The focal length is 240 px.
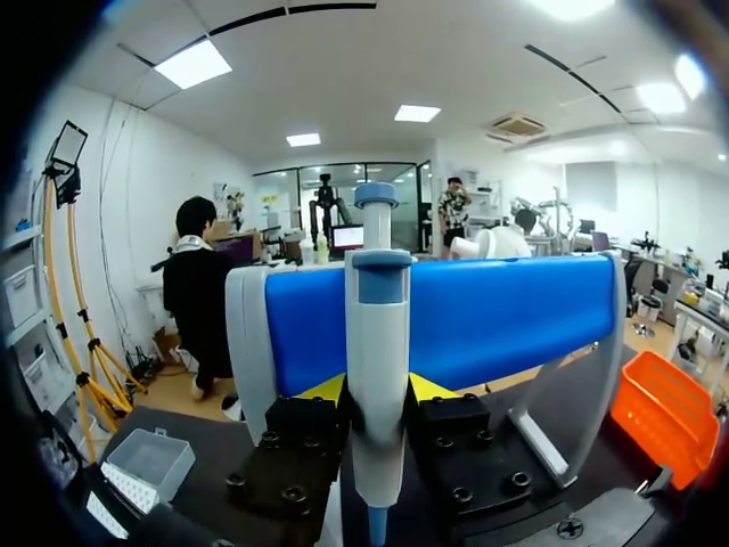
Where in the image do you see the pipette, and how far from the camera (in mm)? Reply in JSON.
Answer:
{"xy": [378, 332], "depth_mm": 85}

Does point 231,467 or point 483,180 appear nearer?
point 231,467

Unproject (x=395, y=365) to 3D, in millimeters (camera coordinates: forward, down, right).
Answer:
(87, 30, 7)

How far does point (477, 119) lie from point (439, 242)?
2.473m

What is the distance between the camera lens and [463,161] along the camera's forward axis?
4108mm

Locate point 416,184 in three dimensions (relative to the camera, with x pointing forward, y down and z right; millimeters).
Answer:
(5443, -2451, 978)

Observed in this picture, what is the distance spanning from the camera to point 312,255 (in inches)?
61.61

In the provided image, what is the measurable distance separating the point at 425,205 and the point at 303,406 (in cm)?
584.8

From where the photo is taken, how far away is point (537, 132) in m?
2.788

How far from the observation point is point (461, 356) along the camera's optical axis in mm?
115

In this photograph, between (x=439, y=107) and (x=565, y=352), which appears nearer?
(x=565, y=352)

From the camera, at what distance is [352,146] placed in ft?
15.053

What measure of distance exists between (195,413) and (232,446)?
4.793 ft

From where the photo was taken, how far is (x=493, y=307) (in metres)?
0.116

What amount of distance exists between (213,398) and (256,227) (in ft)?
15.591

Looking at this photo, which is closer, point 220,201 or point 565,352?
point 565,352

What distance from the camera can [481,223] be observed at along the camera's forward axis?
4345 mm

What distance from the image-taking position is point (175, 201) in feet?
6.901
